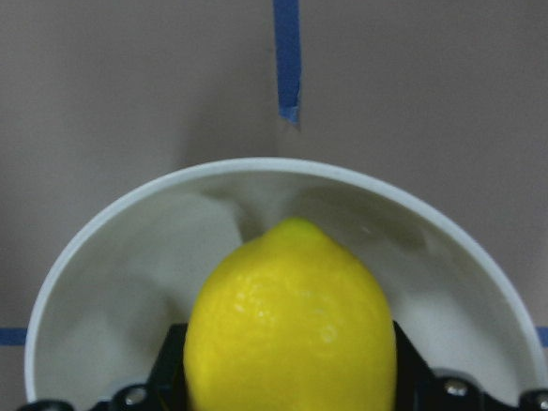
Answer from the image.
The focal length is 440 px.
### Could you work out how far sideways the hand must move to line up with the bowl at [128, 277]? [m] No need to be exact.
left: 0.06 m

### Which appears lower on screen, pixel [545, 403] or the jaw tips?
pixel [545, 403]

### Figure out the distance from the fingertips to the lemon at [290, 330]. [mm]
approx. 42 mm

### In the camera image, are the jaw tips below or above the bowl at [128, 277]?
below

